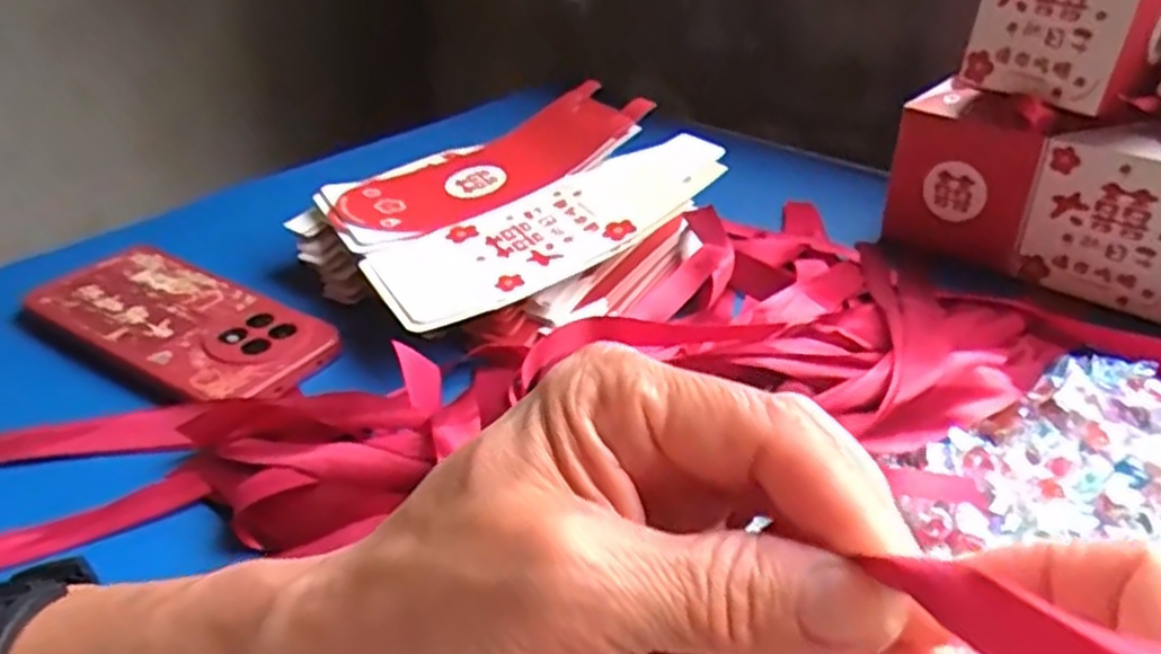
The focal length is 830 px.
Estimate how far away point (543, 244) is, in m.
0.43
